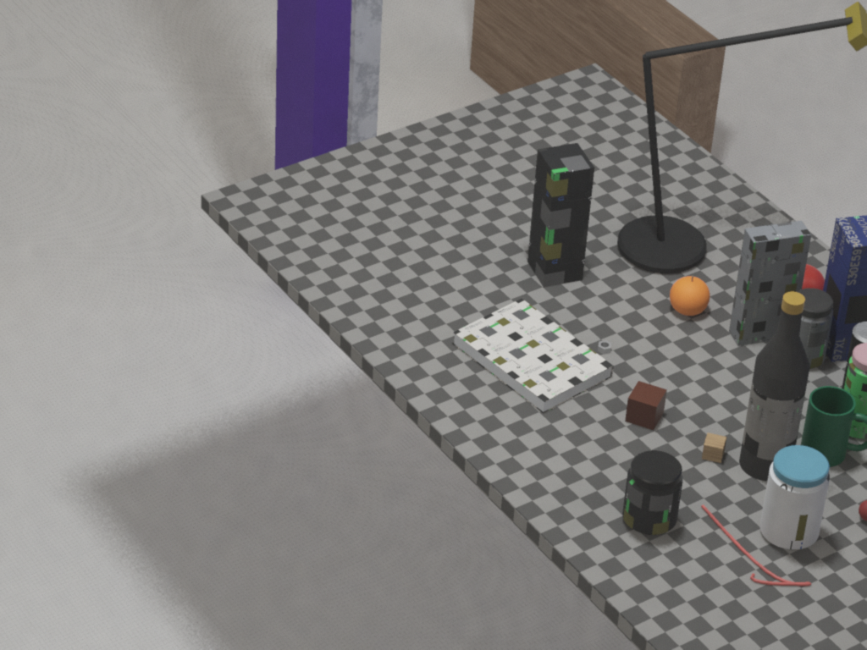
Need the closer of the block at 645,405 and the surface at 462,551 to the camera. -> The block at 645,405, by the look of it.
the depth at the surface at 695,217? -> That's 419 cm.
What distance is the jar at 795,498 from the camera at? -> 351 cm from the camera.
